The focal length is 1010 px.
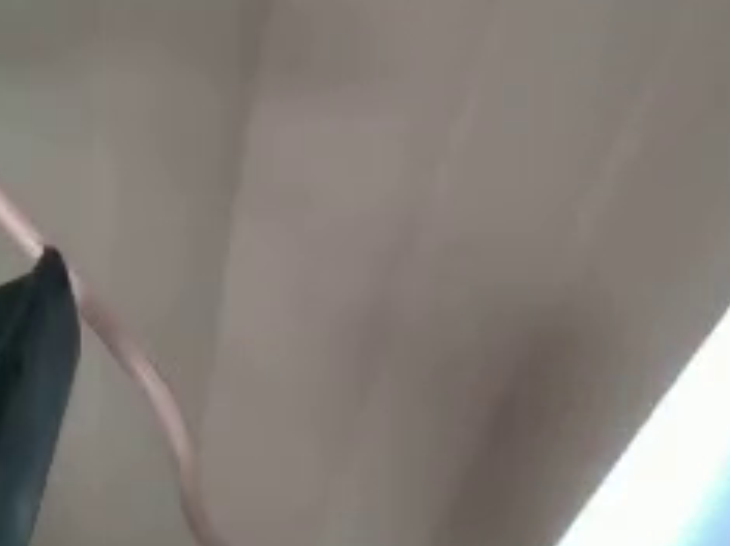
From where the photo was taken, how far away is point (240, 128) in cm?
59.2

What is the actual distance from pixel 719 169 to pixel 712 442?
0.23 meters

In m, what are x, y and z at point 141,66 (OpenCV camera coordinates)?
(-0.118, -0.108, 0.547)

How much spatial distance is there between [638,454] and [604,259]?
0.20m

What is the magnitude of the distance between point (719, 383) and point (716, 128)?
21.3 centimetres

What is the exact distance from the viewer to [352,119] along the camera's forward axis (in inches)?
23.39

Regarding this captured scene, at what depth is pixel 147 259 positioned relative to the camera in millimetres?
651

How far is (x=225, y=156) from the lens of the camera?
23.83 inches

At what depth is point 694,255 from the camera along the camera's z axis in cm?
65.3

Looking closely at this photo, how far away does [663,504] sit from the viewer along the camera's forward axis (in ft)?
2.58

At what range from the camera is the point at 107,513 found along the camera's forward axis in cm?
83.5

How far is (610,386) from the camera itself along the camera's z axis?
72.2 cm

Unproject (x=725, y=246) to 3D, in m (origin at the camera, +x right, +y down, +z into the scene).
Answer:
(0.228, -0.016, 0.643)

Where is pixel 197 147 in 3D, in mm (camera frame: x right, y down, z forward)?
(-97, -72, 596)

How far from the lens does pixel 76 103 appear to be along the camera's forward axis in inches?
21.85

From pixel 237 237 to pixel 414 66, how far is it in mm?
164
